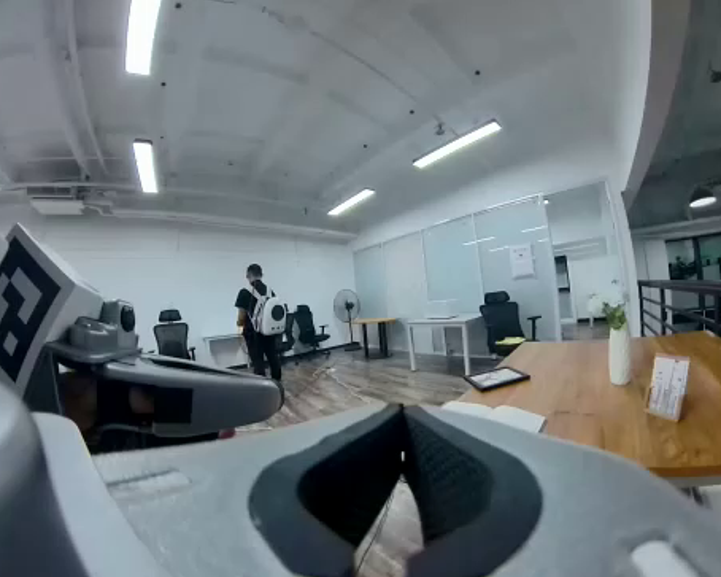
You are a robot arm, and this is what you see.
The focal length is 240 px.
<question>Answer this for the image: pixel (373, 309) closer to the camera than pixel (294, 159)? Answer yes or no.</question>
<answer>no</answer>
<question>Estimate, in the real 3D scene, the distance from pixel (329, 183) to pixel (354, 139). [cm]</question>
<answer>The direct distance between pixel (329, 183) and pixel (354, 139) works out to 138 centimeters.</answer>
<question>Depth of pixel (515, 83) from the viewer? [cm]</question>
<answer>Seen from the camera, pixel (515, 83) lies at a depth of 197 centimeters.</answer>
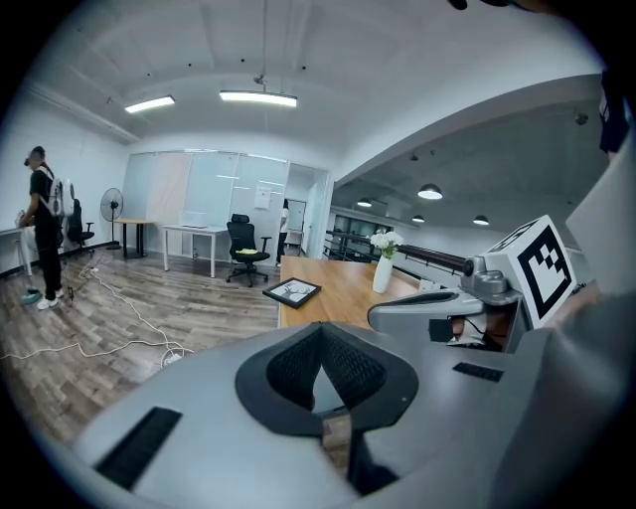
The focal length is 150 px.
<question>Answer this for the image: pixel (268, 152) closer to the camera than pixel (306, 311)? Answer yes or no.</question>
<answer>no</answer>
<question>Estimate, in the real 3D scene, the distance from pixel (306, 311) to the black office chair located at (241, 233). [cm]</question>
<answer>The direct distance between pixel (306, 311) and the black office chair located at (241, 233) works out to 244 centimeters.</answer>
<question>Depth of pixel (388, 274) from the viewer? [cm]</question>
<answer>Seen from the camera, pixel (388, 274) lies at a depth of 69 centimeters.</answer>
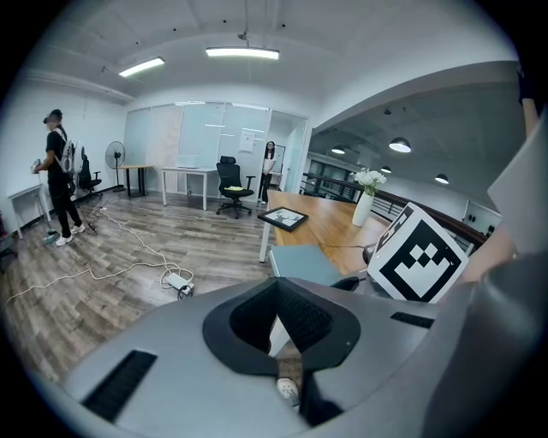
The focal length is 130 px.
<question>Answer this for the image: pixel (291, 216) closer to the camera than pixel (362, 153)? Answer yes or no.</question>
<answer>yes</answer>
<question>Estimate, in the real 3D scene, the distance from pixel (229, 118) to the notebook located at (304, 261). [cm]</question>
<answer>The direct distance between pixel (229, 118) and the notebook located at (304, 261) works out to 348 centimeters.</answer>
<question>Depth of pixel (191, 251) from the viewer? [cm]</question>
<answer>Seen from the camera, pixel (191, 251) lies at a depth of 128 centimeters.</answer>
